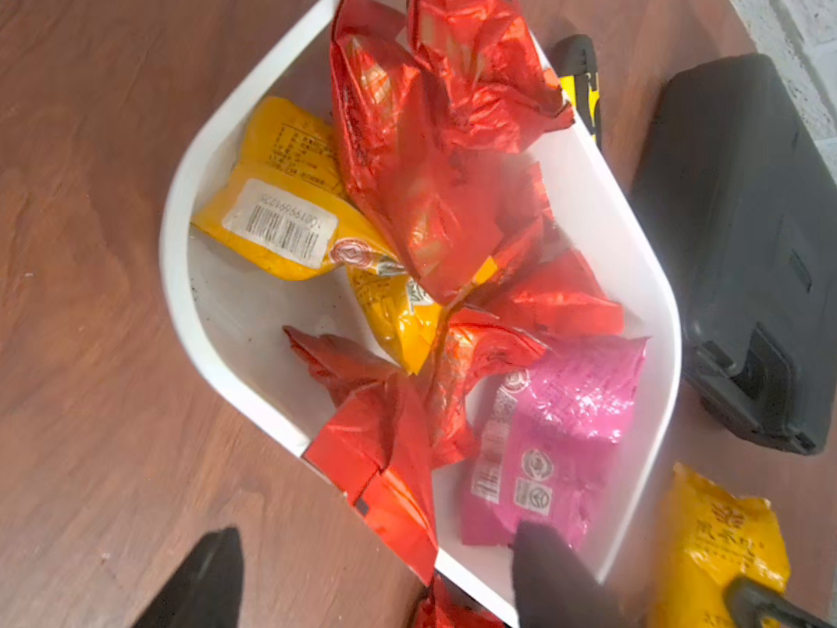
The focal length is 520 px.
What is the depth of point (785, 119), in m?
0.345
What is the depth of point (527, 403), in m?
0.247
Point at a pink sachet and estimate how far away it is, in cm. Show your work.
Location: (560, 431)
Edge pixels: (484, 416), (616, 460)
Apparent size = √((616 − 484)² + (460 − 416)²) = 139 px
Actual size ≈ 6.4 cm
Depth = focal length × actual size / apparent size = 520 × 6.4 / 139 = 23.9 cm
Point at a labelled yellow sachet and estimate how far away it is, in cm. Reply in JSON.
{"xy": [276, 205], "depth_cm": 17.8}
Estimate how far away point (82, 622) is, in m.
0.181
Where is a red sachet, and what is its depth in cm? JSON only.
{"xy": [375, 455], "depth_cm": 15.0}
